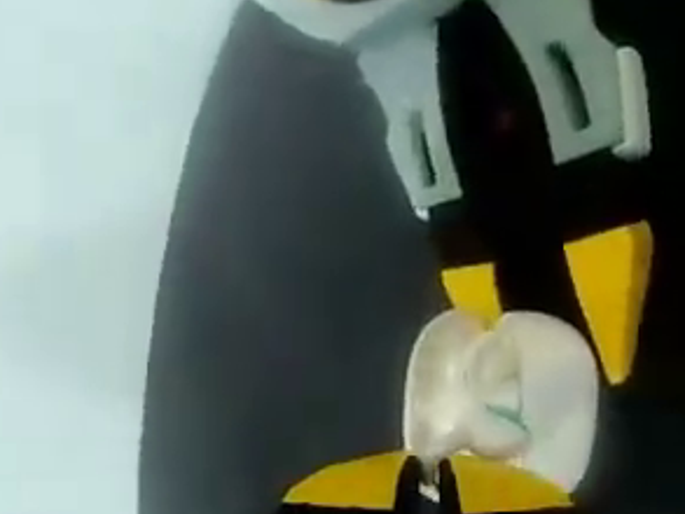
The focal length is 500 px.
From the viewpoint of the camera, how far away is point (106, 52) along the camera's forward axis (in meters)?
0.587

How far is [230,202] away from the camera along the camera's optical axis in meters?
0.457

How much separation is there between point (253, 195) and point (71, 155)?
325 mm

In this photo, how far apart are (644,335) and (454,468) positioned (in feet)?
0.263

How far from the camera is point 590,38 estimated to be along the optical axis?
0.115 metres

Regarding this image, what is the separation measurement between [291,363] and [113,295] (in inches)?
15.35

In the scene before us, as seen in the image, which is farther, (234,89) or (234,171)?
(234,89)

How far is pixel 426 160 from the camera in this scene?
17.2 cm

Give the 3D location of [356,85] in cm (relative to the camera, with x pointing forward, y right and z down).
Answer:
(32.0, 0.7, -11.5)

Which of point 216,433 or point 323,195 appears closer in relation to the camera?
point 323,195

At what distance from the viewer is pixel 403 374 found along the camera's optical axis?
0.219 meters

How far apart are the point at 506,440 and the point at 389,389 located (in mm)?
105

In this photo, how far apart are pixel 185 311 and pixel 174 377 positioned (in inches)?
2.72

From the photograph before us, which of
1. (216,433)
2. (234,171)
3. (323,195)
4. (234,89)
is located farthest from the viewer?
(234,89)

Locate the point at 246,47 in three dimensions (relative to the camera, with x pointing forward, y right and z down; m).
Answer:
(0.578, -0.128, -0.259)

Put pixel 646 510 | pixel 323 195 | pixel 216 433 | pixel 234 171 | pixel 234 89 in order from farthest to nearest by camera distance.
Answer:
pixel 234 89 → pixel 234 171 → pixel 216 433 → pixel 323 195 → pixel 646 510

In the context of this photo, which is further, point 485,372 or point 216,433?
point 216,433

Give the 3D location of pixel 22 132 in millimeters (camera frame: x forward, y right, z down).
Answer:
(521, -417, -147)

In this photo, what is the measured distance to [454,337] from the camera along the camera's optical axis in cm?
14.5

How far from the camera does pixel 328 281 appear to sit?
0.287m

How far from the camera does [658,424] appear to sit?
121mm

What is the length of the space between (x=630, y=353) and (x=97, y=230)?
0.610 m

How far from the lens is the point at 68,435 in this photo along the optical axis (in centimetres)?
52.6
